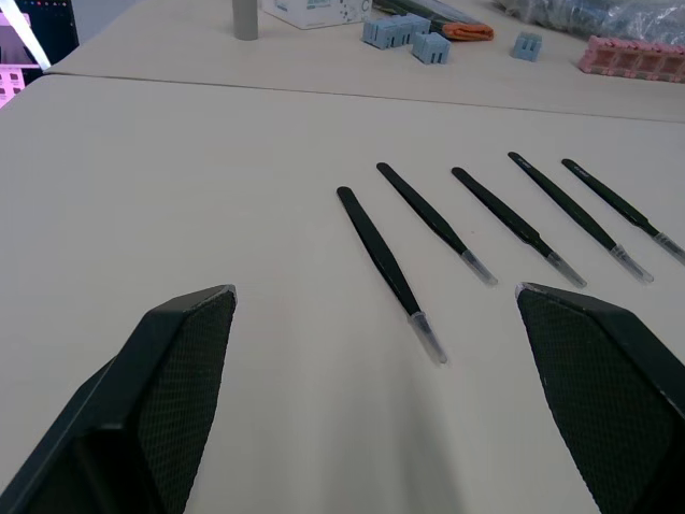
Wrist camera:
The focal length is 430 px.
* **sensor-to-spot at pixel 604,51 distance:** 0.391 m
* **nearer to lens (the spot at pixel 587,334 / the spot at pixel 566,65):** the spot at pixel 587,334
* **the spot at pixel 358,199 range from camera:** 0.209 m
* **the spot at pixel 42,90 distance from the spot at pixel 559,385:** 0.317 m
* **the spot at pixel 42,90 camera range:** 0.261 m
